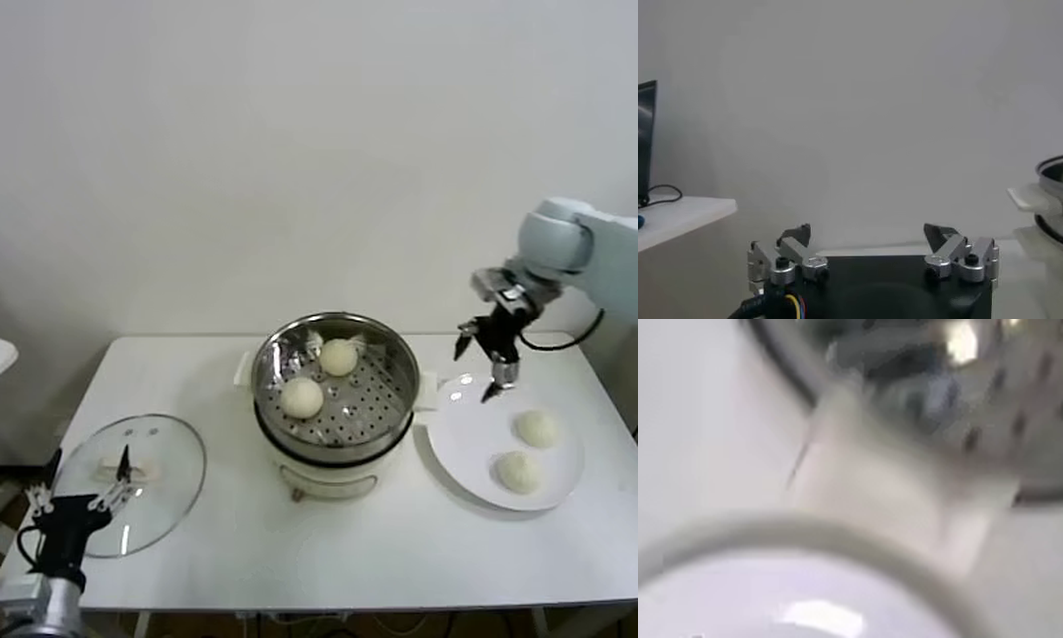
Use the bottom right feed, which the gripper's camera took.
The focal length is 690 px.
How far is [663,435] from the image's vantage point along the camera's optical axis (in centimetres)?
45.3

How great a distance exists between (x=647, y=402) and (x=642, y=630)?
0.150 metres

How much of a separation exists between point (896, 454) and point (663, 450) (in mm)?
230

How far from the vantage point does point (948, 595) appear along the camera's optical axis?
1.519 ft

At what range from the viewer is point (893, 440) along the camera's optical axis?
10.66 inches

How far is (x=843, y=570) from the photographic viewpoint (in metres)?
0.438

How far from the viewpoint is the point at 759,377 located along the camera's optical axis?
467mm

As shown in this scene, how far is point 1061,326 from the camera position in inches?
13.52

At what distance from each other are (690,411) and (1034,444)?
233 millimetres

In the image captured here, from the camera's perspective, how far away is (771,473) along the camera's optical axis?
0.459m

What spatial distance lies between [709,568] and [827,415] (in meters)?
0.193

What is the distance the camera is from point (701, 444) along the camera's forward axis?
45.6 cm

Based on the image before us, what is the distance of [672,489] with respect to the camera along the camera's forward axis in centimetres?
44.9

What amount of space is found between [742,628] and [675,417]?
0.147m

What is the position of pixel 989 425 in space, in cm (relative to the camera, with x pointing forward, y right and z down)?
(33.2, 6.5, -2.5)

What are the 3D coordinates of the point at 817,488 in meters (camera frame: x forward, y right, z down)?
(0.272, -0.014, 0.004)

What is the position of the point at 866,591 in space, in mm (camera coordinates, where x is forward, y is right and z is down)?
(442, 10, 72)
